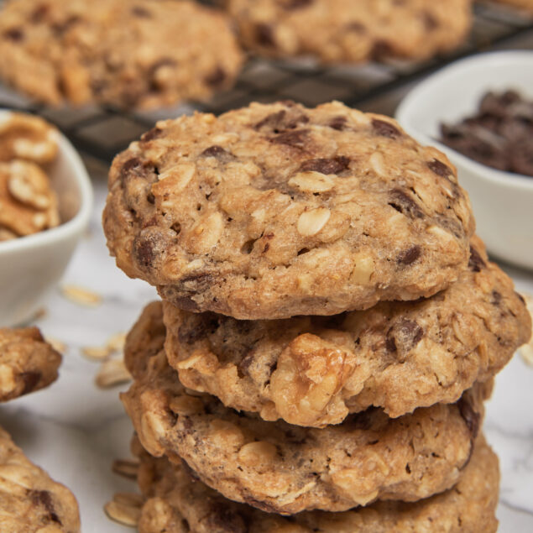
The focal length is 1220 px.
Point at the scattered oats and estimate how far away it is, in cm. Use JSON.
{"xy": [80, 295], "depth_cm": 33.8}
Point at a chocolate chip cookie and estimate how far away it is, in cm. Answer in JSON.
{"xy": [287, 213], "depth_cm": 22.0}
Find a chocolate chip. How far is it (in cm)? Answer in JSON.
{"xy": [326, 164], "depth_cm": 23.0}
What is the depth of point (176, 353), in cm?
23.4
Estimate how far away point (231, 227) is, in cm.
22.3
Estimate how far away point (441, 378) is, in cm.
22.3
